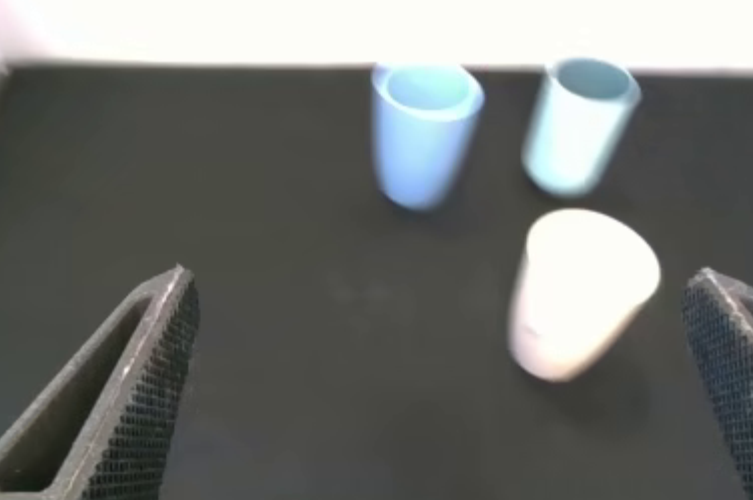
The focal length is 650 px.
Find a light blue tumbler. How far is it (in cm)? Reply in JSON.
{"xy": [429, 119], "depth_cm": 46.3}
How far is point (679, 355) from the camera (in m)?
0.48
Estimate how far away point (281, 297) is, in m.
0.49
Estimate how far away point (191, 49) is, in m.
0.66
